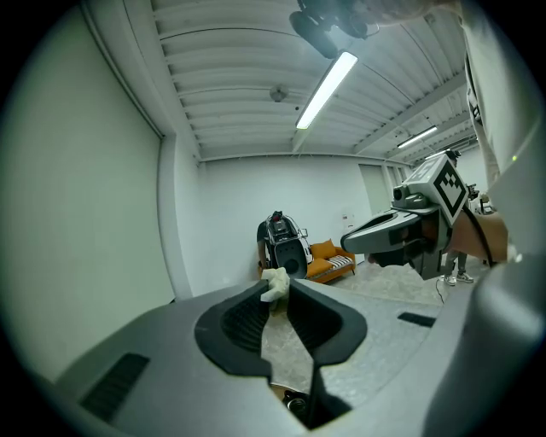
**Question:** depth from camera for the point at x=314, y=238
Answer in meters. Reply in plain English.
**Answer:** The point at x=314, y=238 sits 2.707 meters from the camera.

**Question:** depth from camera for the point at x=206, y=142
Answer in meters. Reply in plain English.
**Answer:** The point at x=206, y=142 sits 2.042 meters from the camera.

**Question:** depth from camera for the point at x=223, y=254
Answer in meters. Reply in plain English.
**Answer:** The point at x=223, y=254 sits 2.254 meters from the camera.

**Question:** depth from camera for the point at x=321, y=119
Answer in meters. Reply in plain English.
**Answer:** The point at x=321, y=119 sits 1.939 meters from the camera.

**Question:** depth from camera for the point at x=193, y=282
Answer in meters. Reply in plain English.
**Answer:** The point at x=193, y=282 sits 1.260 meters from the camera.

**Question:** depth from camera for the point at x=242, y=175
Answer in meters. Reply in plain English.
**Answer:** The point at x=242, y=175 sits 2.501 meters from the camera.

